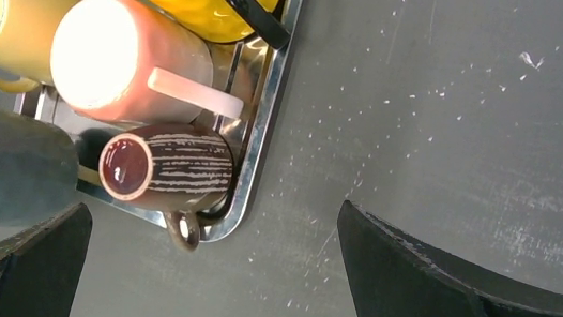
Q: If this photo were flipped left to right, would the handle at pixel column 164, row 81 appear to the left or right of the yellow mug at pixel column 9, row 15?
A: left
Q: From the camera's view, can you rule out the handle being to the right of the yellow mug at pixel column 9, row 15?
A: no
Q: Using the usual image convention with the origin at the top-left corner, which has a smaller row index: the handle or the yellow mug at pixel column 9, row 15?
A: the yellow mug
